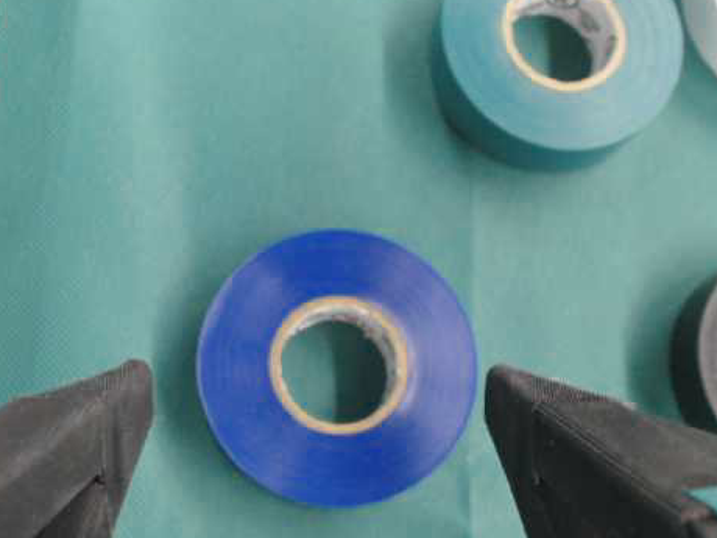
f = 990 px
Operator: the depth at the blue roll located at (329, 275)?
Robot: Somewhere near 0.262 meters.
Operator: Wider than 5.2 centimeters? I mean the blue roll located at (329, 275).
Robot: Yes
